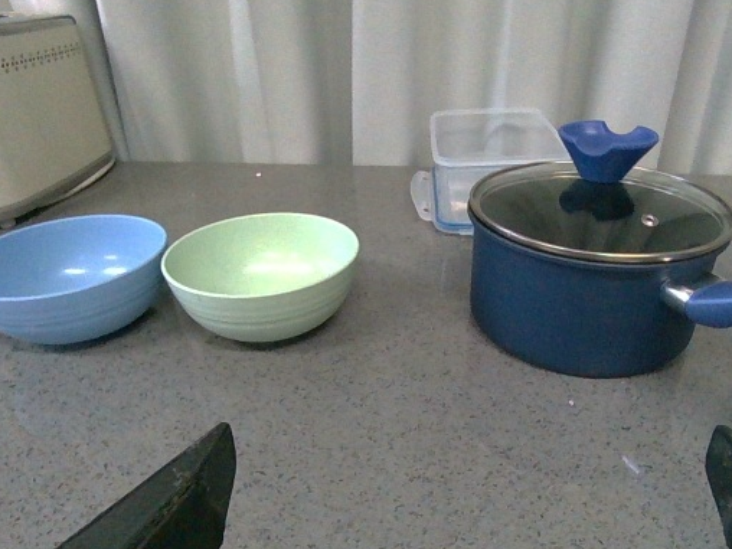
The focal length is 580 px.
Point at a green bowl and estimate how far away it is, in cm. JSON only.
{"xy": [260, 278], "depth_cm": 45.6}
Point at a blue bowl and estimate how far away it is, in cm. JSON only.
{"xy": [81, 300], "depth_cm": 35.8}
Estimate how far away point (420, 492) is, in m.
0.29
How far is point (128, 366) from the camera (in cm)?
37.9
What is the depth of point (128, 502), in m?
0.08
